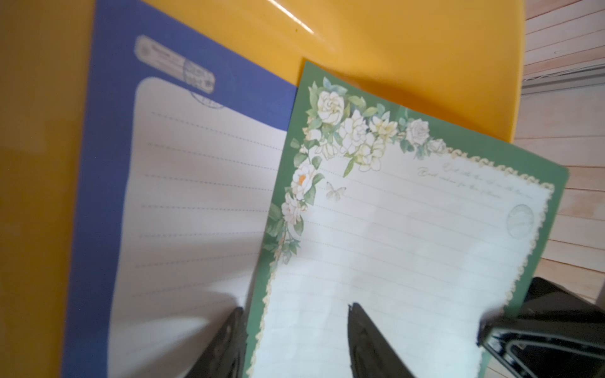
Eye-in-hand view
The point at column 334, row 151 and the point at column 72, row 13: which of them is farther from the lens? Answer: The point at column 334, row 151 is the farther one.
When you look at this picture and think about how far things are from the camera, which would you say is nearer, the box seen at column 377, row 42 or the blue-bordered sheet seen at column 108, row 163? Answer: The blue-bordered sheet, by the look of it.
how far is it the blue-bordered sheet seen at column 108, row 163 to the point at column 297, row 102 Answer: Straight line: 72 mm.
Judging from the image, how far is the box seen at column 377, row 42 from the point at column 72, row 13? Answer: The distance is about 107 mm.
